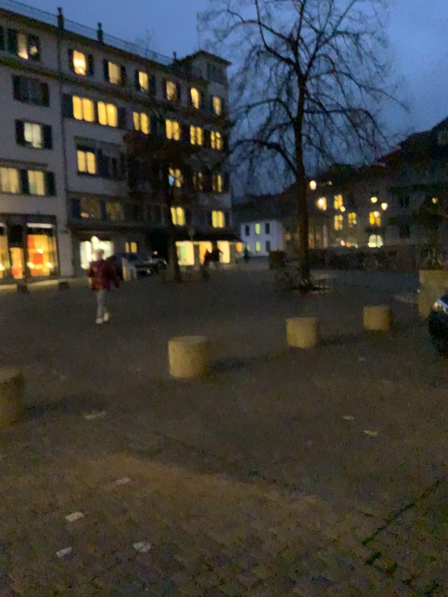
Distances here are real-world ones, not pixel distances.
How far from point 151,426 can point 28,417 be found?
113 centimetres

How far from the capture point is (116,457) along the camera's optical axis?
349 centimetres

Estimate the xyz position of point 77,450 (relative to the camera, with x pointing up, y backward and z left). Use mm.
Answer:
(-1148, -3631, 1059)

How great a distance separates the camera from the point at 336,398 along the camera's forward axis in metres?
4.89

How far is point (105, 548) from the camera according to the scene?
236 centimetres

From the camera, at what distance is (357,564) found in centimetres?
223

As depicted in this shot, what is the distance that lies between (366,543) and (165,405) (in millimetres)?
2651

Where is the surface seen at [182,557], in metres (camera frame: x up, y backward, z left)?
(-1.20, -2.27, 0.19)

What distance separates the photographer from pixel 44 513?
2.72 m

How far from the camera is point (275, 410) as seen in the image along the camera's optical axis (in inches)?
180

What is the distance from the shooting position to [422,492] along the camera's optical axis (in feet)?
9.49

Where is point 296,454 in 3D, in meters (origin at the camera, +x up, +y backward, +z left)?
(-1.15, -3.53, -0.52)

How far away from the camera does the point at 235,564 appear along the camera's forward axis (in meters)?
2.22

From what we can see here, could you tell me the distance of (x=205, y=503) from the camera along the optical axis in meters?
2.79
